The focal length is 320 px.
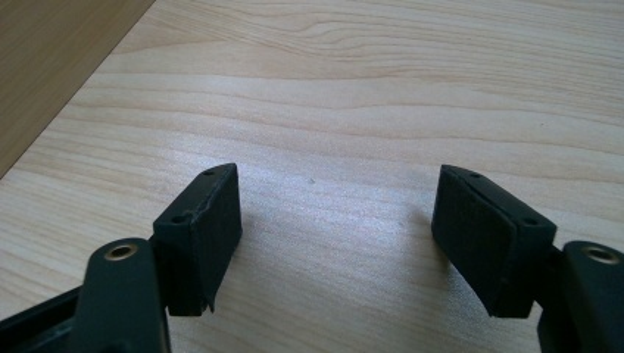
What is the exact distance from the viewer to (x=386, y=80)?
0.14 metres

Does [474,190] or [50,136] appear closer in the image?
[474,190]

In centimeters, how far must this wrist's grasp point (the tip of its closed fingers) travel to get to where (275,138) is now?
3.2

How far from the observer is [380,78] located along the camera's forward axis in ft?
0.45

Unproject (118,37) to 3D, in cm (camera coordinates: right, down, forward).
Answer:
(-9.0, -6.5, 14.8)

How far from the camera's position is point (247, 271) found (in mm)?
99

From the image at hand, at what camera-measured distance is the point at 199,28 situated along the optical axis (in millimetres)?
154

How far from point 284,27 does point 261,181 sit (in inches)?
3.33

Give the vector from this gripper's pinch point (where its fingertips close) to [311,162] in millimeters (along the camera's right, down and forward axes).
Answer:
(-9, -12, 6)

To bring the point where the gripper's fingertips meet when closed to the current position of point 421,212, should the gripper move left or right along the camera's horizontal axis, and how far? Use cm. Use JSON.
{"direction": "right", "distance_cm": 2.9}

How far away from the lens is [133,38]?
15.0cm

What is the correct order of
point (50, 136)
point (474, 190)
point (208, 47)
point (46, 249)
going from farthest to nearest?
point (208, 47) > point (50, 136) > point (46, 249) > point (474, 190)

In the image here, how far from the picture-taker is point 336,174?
11.6 cm

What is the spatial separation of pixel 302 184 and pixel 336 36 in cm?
8.1

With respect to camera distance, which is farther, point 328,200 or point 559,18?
point 559,18

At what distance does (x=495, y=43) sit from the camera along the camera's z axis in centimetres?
15.0

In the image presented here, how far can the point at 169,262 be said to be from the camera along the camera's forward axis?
6.4 centimetres

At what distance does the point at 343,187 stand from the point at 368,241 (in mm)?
21

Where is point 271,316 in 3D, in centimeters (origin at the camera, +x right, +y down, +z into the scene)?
(-1.2, 4.1, 9.3)

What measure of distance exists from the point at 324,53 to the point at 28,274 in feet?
0.45

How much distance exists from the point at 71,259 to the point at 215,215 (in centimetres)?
6.3

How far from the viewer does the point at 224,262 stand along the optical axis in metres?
0.08

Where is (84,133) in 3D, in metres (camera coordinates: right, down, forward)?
(-0.089, -0.017, 0.124)

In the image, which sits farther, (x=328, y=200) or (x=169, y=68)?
(x=169, y=68)

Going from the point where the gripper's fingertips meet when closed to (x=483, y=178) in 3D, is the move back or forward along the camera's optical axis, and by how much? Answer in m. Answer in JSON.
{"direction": "back", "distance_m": 0.031}

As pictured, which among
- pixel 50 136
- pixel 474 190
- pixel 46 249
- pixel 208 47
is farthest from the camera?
pixel 208 47

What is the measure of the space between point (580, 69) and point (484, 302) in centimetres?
13.1
